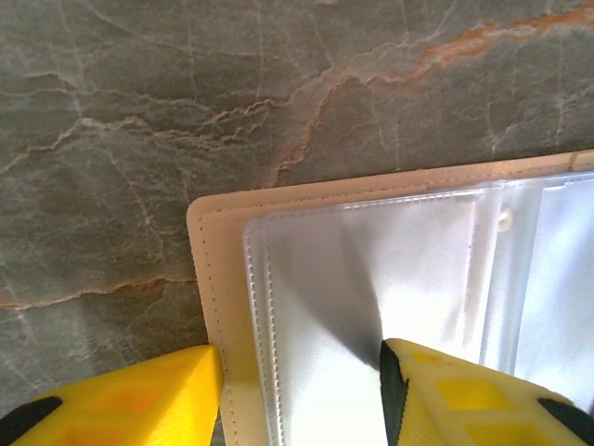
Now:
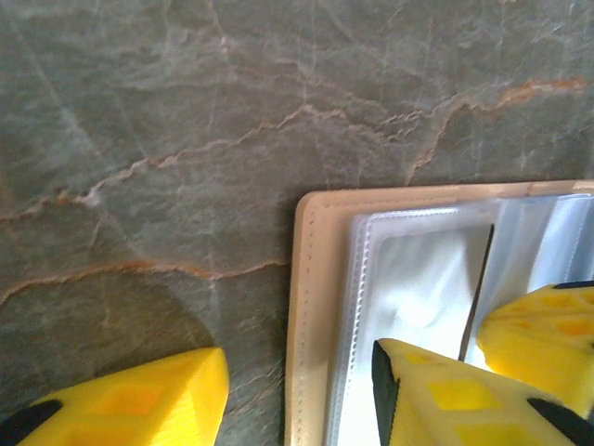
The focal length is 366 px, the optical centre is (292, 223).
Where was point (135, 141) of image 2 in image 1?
out of view
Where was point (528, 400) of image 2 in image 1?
on the gripper
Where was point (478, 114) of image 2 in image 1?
[381, 89]
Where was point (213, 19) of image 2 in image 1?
out of view
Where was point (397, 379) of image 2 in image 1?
on the gripper
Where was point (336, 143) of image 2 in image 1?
[140, 156]
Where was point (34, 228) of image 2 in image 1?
out of view
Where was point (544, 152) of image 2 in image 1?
[540, 125]
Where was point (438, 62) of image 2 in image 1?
[283, 32]
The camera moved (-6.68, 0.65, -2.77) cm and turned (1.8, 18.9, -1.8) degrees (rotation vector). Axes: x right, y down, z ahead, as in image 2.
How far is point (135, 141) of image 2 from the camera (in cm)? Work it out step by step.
In image 1: out of view, so can't triangulate
Depth by eye ≈ 6.9 cm
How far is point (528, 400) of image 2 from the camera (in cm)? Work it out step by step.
In image 1: it moves with the camera, so can't triangulate
Depth by eye ≈ 6.1 cm
